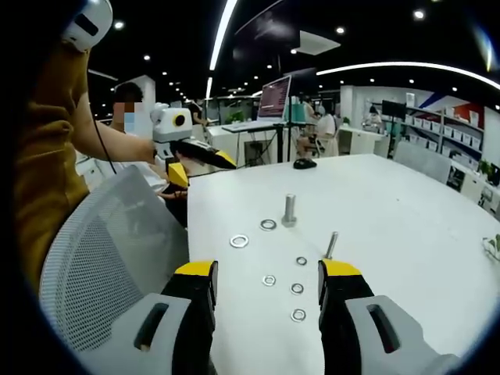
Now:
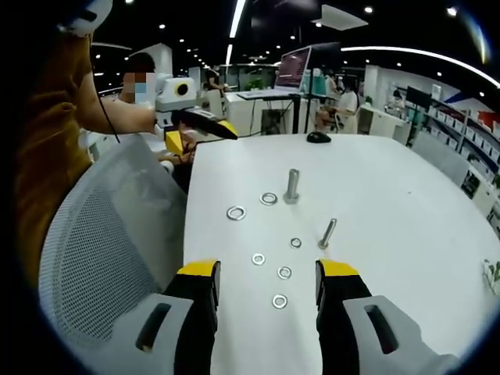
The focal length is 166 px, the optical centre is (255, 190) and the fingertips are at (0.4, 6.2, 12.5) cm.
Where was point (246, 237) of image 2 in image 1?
[252, 262]
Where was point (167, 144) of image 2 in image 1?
[170, 175]
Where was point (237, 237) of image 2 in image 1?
[244, 262]
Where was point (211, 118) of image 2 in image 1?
[208, 148]
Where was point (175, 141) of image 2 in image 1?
[178, 172]
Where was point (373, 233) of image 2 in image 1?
[372, 241]
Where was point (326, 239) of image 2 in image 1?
[330, 253]
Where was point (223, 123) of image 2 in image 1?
[220, 153]
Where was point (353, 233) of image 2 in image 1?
[353, 244]
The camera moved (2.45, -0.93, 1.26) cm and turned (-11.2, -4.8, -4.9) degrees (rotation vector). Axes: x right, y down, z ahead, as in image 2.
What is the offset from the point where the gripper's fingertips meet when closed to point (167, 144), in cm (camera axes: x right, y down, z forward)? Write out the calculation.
Match in image 1: (170, 175)
Lens distortion: too large to triangulate
Estimated depth ≈ 23.8 cm
Right of the camera ≈ -14.5 cm
Down from the camera ≈ -7.7 cm
From the fingertips = (right, down, depth) − fingertips = (-14.5, -7.7, 23.8) − (0.4, 6.2, 12.5) = (-14.9, -13.9, 11.3) cm
Between the fingers? no
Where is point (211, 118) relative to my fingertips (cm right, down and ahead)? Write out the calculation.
Match in image 1: (208, 148)
Lens distortion: too large to triangulate
Estimated depth ≈ 28.1 cm
Right of the camera ≈ -8.3 cm
Down from the camera ≈ -13.5 cm
From the fingertips = (right, down, depth) − fingertips = (-8.3, -13.5, 28.1) − (0.4, 6.2, 12.5) = (-8.7, -19.7, 15.6) cm
Between the fingers? no
